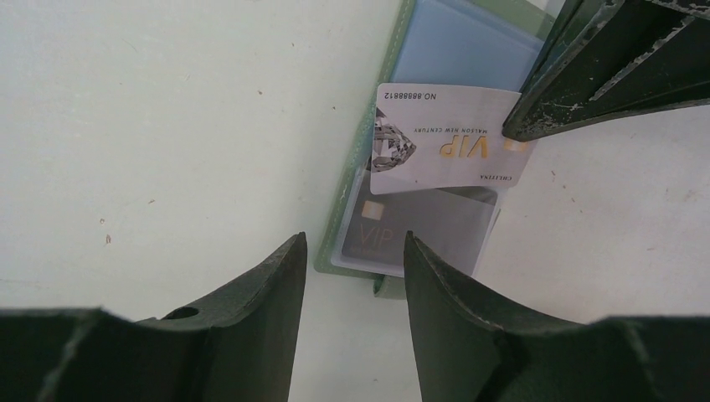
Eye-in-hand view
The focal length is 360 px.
point-to-point distance the surface at (613, 360)–the surface at (194, 50) ... 15.5 centimeters.
point-to-point distance the surface at (367, 99)–the surface at (107, 291) ... 14.7 centimeters.
point-to-point distance the surface at (259, 353)–the surface at (511, 324) ... 5.1 centimeters.
camera depth of the surface at (107, 291) ... 16.2 centimeters.
closer: the surface at (613, 360) or the surface at (84, 291) ... The surface at (613, 360).
which nearer the surface at (367, 99) vs the surface at (259, 353) ... The surface at (259, 353).
camera depth of the surface at (511, 324) ... 6.3 centimeters.
lens-to-surface at (194, 50) distance ... 13.8 centimeters.
